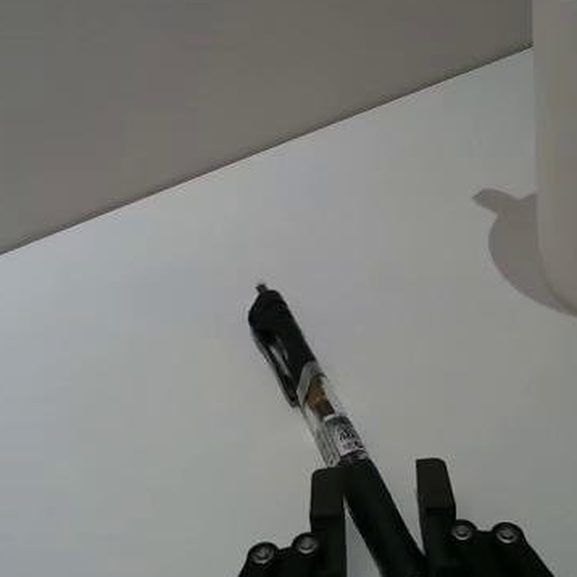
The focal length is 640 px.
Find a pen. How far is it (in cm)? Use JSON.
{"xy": [397, 556], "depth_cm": 17.2}
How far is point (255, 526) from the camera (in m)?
0.194
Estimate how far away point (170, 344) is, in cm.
25.1
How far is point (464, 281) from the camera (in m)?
0.270
